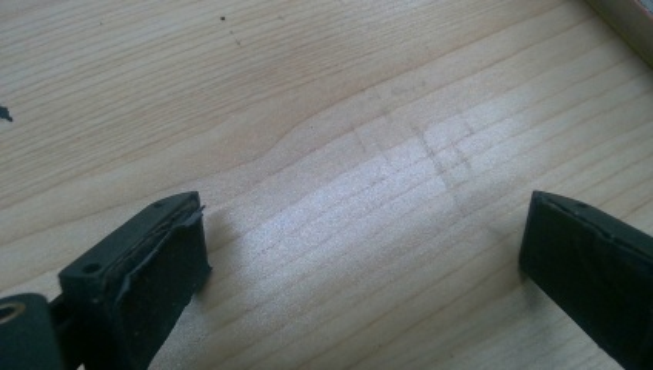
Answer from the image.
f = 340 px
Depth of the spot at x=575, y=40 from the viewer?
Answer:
121 mm
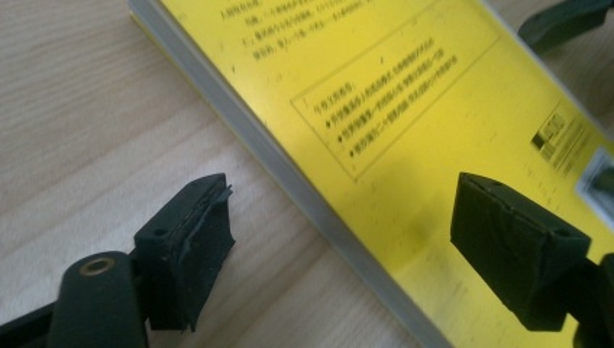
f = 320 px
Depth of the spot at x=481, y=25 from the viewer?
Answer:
153 mm
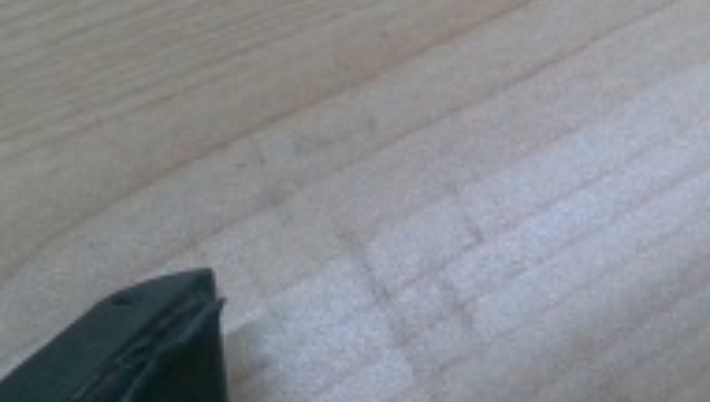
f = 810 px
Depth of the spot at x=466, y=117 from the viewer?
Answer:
123 mm
